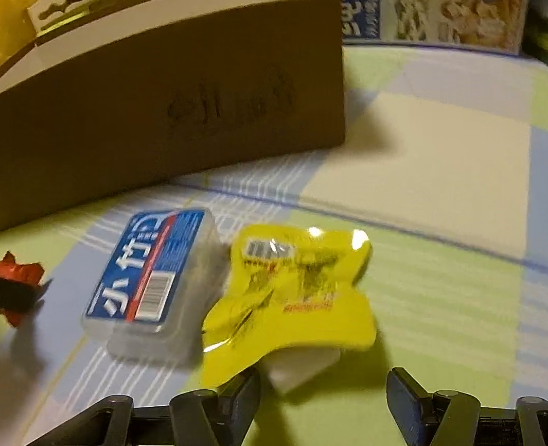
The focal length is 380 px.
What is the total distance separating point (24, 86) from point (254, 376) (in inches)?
9.58

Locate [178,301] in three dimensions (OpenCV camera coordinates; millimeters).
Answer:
(-45, 35, 173)

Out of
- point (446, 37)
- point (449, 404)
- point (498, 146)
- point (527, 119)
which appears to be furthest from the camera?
point (446, 37)

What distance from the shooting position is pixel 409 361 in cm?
16.0

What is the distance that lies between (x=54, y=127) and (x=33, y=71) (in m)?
0.249

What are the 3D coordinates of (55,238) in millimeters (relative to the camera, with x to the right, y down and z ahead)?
(-176, 6, 273)

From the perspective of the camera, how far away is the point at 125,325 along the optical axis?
0.165 m

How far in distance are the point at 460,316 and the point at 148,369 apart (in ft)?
0.528

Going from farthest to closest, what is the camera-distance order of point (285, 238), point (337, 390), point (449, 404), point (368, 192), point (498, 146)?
point (498, 146), point (368, 192), point (285, 238), point (337, 390), point (449, 404)

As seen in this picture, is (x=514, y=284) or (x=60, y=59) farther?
(x=60, y=59)

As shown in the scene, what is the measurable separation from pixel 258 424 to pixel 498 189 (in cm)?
21.3

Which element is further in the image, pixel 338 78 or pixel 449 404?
pixel 338 78

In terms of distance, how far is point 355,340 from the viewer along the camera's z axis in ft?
0.456

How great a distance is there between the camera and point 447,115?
11.96 inches

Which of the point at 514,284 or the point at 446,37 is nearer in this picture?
the point at 514,284

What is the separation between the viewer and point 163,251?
19.5cm

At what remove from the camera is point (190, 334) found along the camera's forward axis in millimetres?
175

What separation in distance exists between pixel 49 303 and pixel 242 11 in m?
0.220

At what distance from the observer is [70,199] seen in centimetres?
29.3

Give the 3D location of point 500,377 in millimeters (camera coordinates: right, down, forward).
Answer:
(104, 69, 144)

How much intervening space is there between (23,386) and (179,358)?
111 mm

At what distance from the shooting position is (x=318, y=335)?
142 millimetres

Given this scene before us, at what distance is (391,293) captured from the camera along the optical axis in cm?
18.9
